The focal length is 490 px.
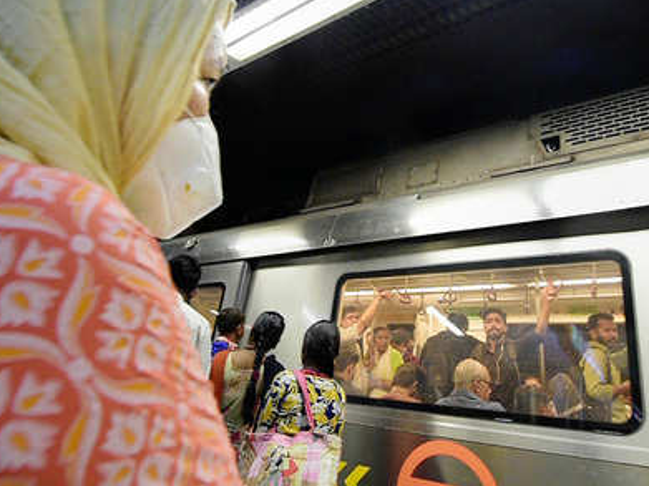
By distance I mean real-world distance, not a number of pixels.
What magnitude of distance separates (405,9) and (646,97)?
1.42 meters

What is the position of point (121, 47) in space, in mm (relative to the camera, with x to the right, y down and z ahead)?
(-249, -240, 561)

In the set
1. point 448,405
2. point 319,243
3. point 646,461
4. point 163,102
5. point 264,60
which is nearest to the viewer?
point 163,102

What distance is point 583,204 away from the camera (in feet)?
7.31

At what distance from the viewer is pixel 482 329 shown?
2.44m

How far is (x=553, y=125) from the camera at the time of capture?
125 inches

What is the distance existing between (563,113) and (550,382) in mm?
1769

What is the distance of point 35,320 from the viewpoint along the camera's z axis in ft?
1.17

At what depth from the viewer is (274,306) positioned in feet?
10.4

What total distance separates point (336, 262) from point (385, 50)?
60.6 inches

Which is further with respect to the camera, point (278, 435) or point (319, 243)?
point (319, 243)

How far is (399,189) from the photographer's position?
364 centimetres

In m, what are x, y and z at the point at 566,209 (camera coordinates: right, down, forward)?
(1.03, -0.15, 2.26)

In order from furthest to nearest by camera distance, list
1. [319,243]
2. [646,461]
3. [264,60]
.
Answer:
[264,60] > [319,243] > [646,461]

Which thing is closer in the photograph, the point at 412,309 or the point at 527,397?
the point at 527,397

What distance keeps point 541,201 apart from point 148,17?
2.11m

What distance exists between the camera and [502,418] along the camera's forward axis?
87.9 inches

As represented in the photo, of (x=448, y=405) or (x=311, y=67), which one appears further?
(x=311, y=67)

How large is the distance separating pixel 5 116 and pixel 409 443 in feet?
7.66

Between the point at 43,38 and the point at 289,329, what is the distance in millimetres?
2635

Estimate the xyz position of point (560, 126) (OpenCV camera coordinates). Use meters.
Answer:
(1.42, -0.72, 3.15)

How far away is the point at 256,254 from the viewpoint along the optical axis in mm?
3335

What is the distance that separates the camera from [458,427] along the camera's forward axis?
2301 millimetres
